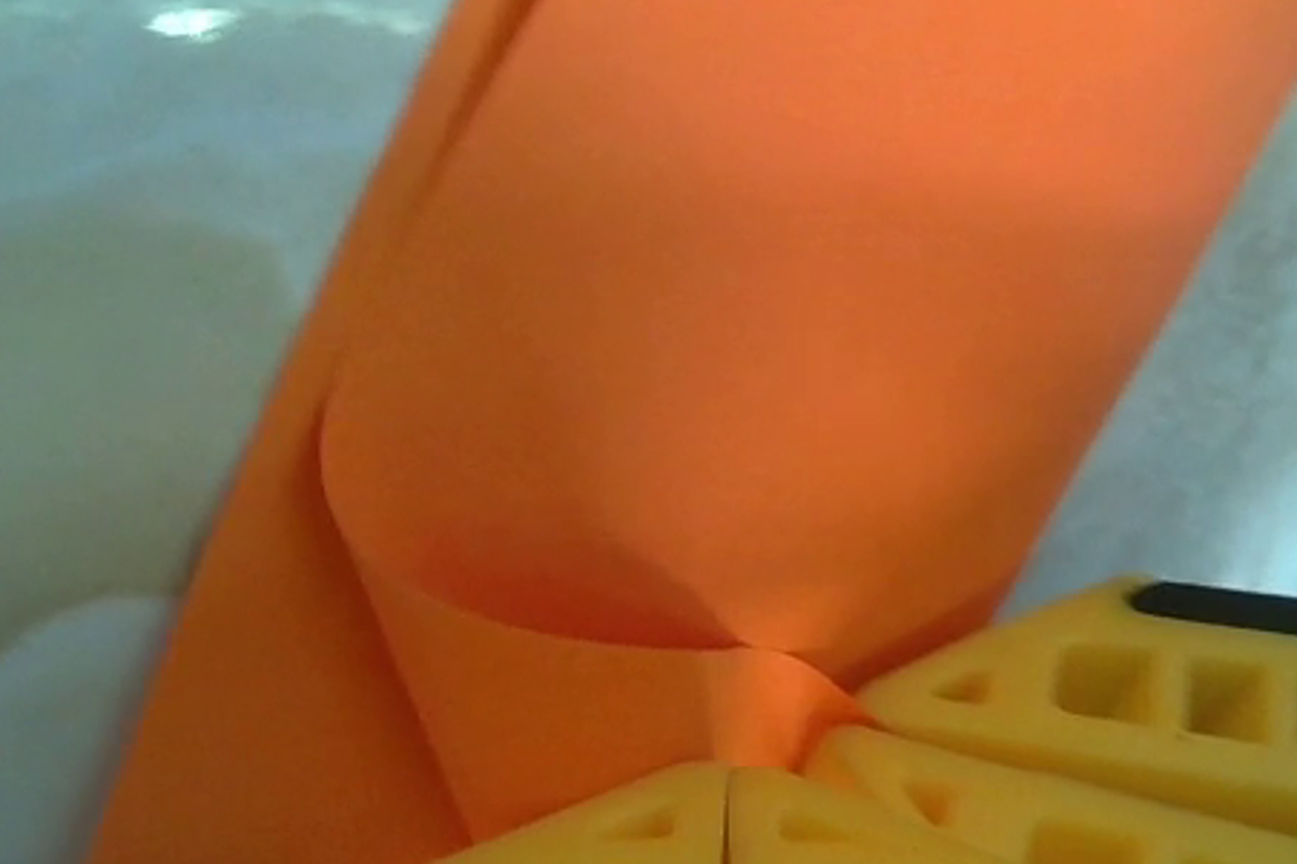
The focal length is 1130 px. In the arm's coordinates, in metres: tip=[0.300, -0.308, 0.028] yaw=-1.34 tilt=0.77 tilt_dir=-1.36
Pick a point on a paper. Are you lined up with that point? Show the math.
Paper: at (856, 199)
Spot straight below the gripper: (627, 736)
Offset right in the image ≈ 0.025 m
Offset up in the image ≈ 0.045 m
Image right, in the arm's axes = (cos(yaw), sin(yaw)) = (cos(-1.34), sin(-1.34)) = (0.229, -0.973)
Image up, in the arm's axes = (-sin(yaw), cos(yaw)) = (0.973, 0.229)
Move = offset right × image right + offset up × image up = 0.025 × (0.229, -0.973) + 0.045 × (0.973, 0.229) = (0.050, -0.014) m
New position = tip + move = (0.300, -0.308) + (0.050, -0.014) = (0.350, -0.322) m
Distance to move = √(0.050² + (-0.014)²) = 0.052 m
Lined up (within 0.02 m)? 0.052 ≥ 0.02, so no
